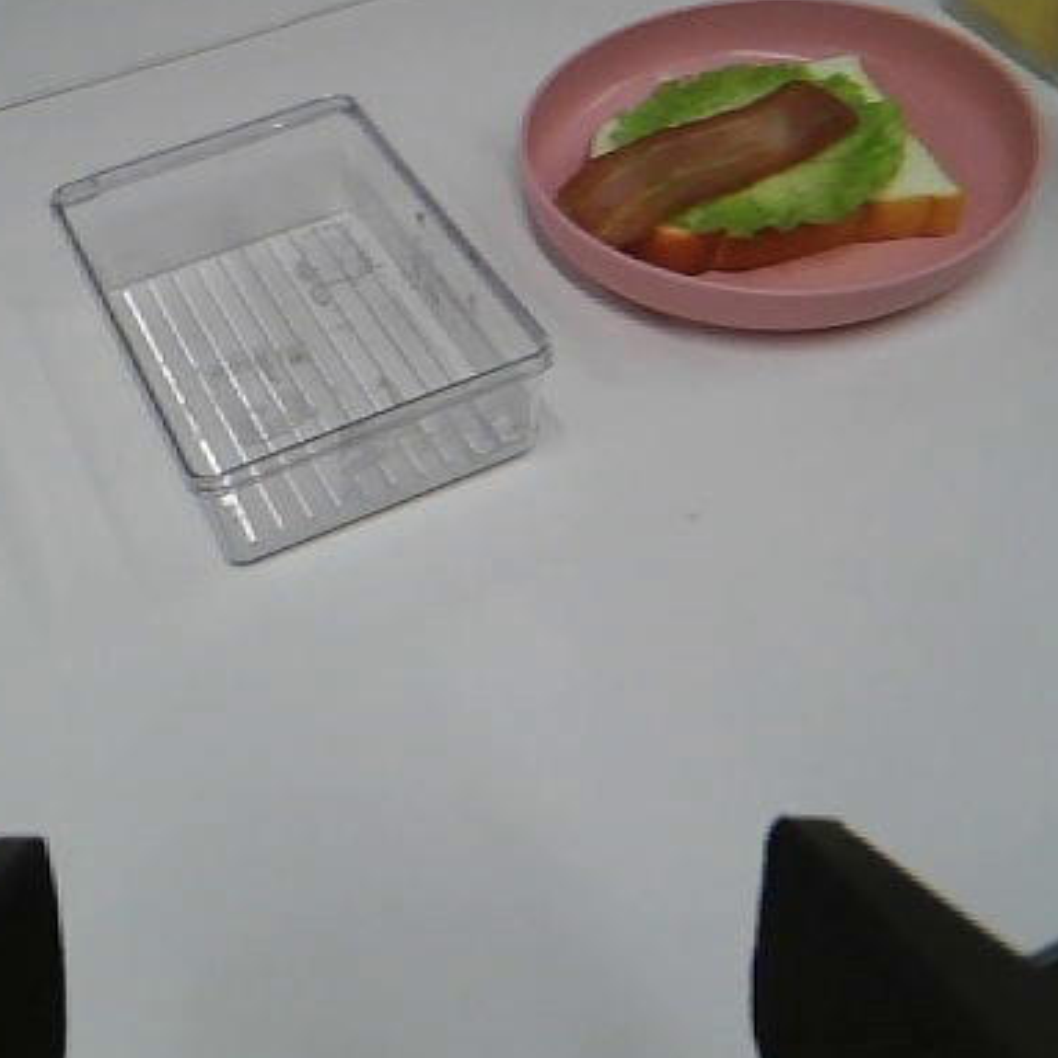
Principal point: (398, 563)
Query: Relative to the camera, where is the bacon strip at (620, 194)? Axes are x right, y forward, z up; units are cm.
Result: 8.8, 54.4, 14.7
